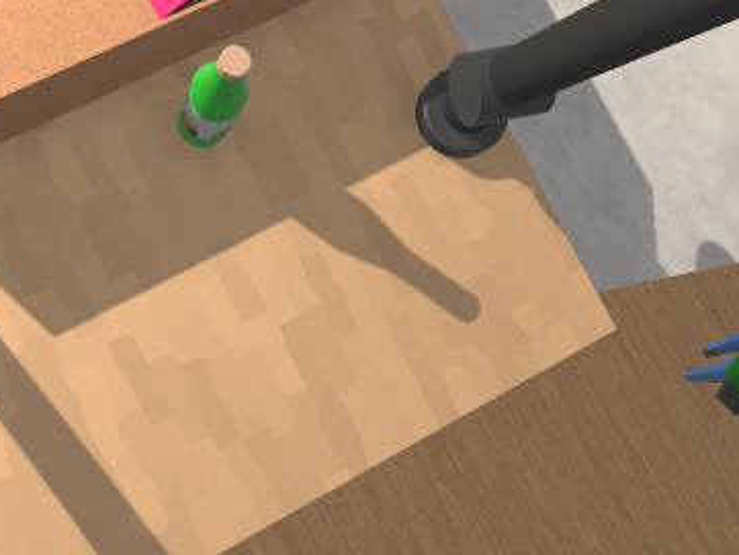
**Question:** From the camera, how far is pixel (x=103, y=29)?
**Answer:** Its depth is about 1.19 m.

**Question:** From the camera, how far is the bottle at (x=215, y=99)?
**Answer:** Its depth is about 1.05 m.

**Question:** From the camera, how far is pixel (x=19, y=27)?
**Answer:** Its depth is about 1.16 m.

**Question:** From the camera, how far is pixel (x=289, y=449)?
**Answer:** Its depth is about 1.20 m.

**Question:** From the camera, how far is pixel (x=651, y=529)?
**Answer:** Its depth is about 2.31 m.

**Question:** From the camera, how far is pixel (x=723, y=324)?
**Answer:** Its depth is about 2.41 m.

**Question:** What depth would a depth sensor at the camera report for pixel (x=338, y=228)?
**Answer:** 1.24 m from the camera.

